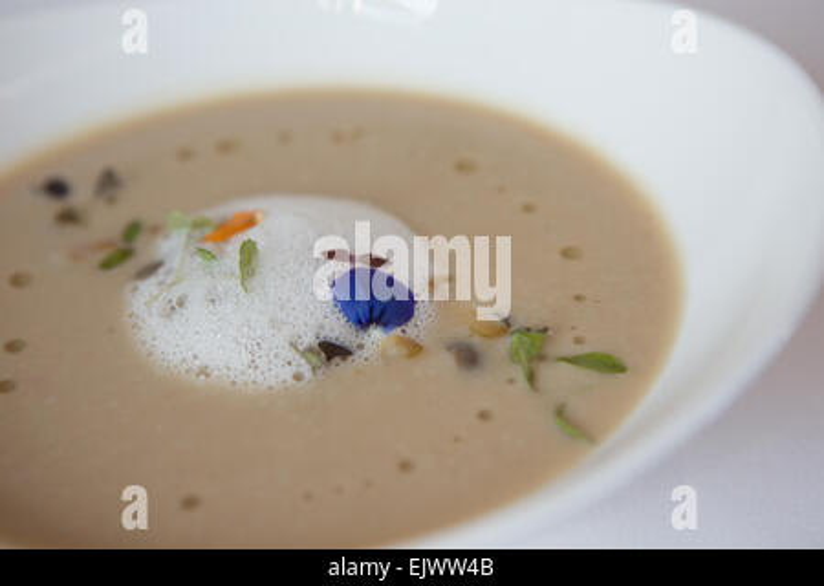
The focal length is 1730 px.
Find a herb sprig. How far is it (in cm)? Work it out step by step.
Pixel: (596, 361)
Opposite edges: (561, 358), (625, 367)
Apparent size = sqrt((625 - 561)**2 + (367 - 358)**2) = 65 px
Actual size ~ 1.1 cm
Distance = focal length * actual size / apparent size = 1730 * 1.1 / 65 = 29.3 cm
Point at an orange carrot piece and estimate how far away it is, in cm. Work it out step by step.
Pixel: (233, 226)
Opposite edges: (204, 240), (262, 215)
Apparent size = sqrt((262 - 204)**2 + (240 - 215)**2) = 63 px
Actual size ~ 1.2 cm
Distance = focal length * actual size / apparent size = 1730 * 1.2 / 63 = 33.0 cm
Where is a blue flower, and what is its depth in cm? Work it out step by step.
Pixel: (372, 299)
Opposite edges: (332, 284), (414, 312)
Apparent size = sqrt((414 - 332)**2 + (312 - 284)**2) = 87 px
Actual size ~ 1.5 cm
Distance = focal length * actual size / apparent size = 1730 * 1.5 / 87 = 29.8 cm
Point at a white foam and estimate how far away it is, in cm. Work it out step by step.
Pixel: (270, 303)
Opposite edges: (134, 336), (412, 233)
Apparent size = sqrt((412 - 134)**2 + (336 - 233)**2) = 296 px
Actual size ~ 5.2 cm
Distance = focal length * actual size / apparent size = 1730 * 5.2 / 296 = 30.4 cm
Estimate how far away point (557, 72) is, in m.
0.36
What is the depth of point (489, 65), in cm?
36.5
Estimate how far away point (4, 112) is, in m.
0.36
